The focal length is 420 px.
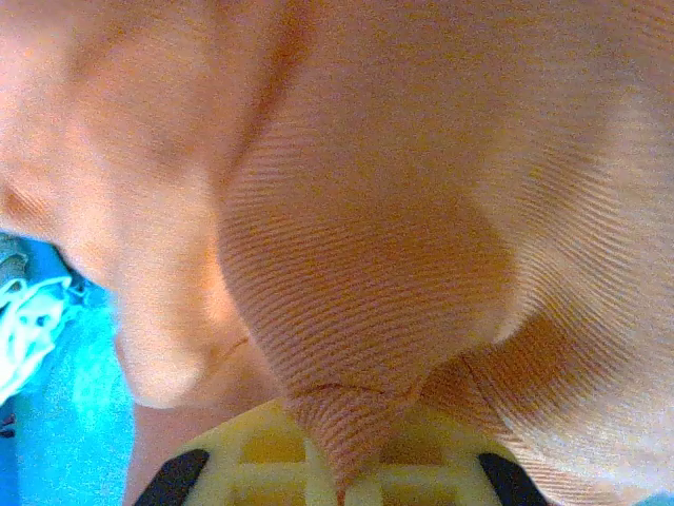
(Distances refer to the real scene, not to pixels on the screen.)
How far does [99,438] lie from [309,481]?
0.416 metres

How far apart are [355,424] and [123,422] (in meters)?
0.364

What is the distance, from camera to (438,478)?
59 mm

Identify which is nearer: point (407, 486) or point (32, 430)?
point (407, 486)

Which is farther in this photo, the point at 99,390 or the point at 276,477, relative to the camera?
the point at 99,390

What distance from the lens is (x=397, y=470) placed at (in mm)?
59

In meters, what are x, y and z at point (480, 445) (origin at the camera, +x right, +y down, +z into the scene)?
(0.022, 0.030, 0.064)

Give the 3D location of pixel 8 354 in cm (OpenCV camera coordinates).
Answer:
(-33.0, 10.2, 41.1)

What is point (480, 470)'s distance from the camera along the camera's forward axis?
0.186 ft

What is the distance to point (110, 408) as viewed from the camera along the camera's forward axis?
0.374 m

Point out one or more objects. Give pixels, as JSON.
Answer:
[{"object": "trousers", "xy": [358, 244]}]

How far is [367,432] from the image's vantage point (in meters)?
0.063

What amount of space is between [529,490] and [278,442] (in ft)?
0.129

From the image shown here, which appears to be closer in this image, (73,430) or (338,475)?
(338,475)

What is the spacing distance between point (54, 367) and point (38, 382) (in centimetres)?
5.8

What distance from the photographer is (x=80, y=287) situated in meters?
0.412

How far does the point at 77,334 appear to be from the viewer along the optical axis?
1.452 ft

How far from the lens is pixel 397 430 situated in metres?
0.069
